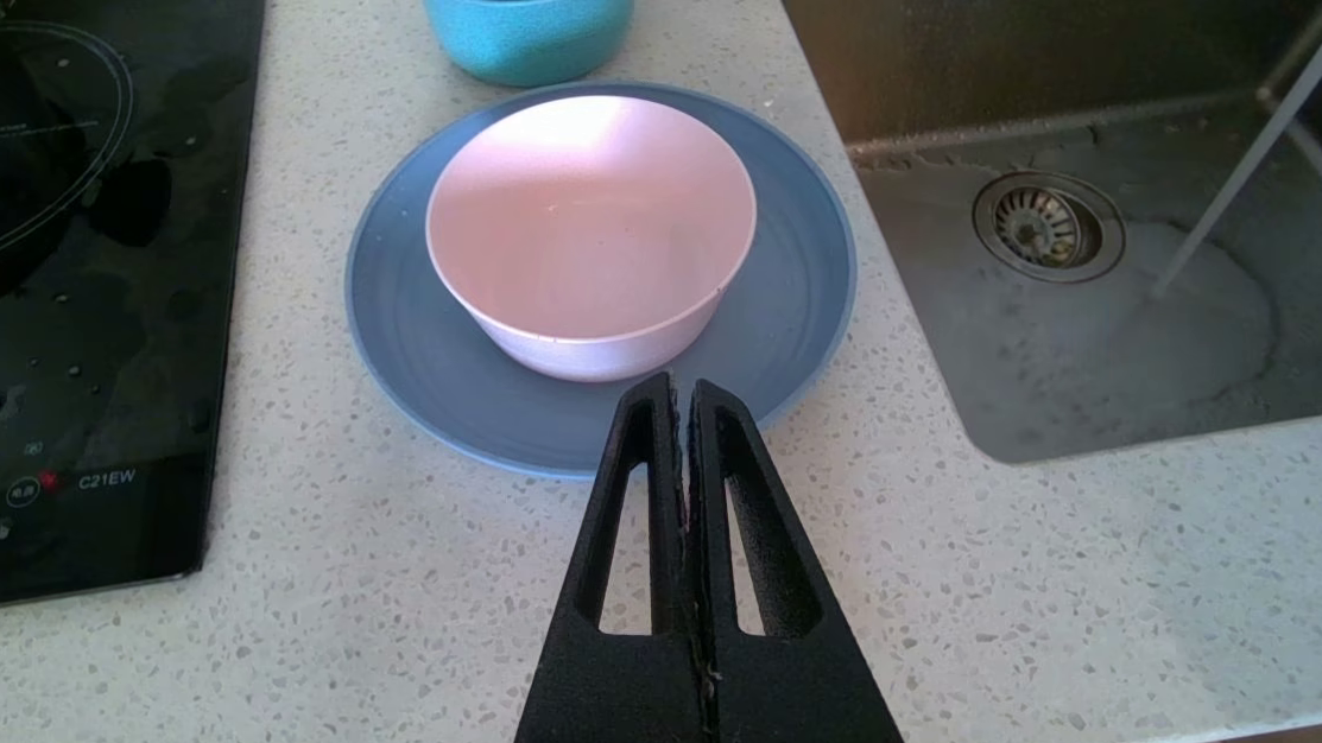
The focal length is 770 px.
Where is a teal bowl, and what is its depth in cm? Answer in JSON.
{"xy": [525, 43], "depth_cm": 35.2}
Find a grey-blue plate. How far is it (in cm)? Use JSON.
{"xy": [525, 419], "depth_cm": 26.5}
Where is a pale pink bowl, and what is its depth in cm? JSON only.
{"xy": [593, 194], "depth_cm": 30.6}
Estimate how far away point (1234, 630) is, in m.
0.236
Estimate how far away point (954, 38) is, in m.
0.589
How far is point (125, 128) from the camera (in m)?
0.375
